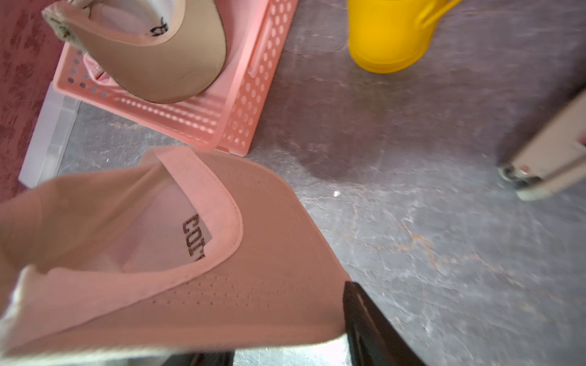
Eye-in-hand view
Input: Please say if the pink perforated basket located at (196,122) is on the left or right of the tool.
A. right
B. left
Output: B
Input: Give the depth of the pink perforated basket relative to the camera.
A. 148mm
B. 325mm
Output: B
